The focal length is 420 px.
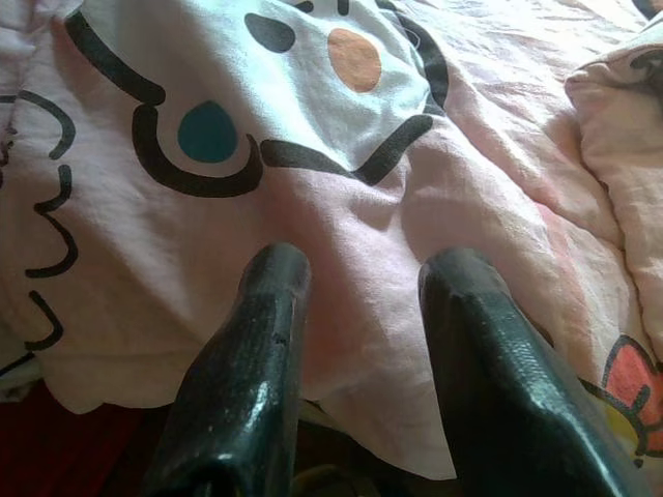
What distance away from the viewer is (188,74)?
6.61 inches

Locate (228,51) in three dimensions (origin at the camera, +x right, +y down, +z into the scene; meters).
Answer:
(-0.041, -0.079, 0.166)

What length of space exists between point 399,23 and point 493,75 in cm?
5.7

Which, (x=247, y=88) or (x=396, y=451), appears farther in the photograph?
(x=396, y=451)

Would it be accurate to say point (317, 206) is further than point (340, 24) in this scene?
No

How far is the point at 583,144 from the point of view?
18.7cm

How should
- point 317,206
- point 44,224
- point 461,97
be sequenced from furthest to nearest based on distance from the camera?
point 461,97, point 44,224, point 317,206

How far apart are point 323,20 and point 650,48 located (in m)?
0.142

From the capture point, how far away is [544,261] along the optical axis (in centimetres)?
16.3

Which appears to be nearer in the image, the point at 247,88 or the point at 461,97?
the point at 247,88

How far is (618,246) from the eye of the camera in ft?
0.572

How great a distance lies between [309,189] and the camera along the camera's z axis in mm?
153

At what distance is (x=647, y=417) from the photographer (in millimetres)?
163

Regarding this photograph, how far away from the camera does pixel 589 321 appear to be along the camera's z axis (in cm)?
16.1

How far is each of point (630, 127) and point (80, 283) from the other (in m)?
0.250

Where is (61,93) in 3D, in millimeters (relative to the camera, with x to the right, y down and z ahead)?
(-117, -67, 180)

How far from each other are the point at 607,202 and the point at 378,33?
0.132 metres

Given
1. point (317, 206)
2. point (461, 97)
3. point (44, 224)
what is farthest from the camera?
point (461, 97)

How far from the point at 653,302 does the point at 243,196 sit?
16.7 cm

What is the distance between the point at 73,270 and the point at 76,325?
28 millimetres

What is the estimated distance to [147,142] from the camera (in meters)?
0.173

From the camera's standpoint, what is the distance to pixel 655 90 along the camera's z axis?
0.182 meters

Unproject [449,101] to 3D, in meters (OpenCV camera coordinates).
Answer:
(0.055, -0.069, 0.197)
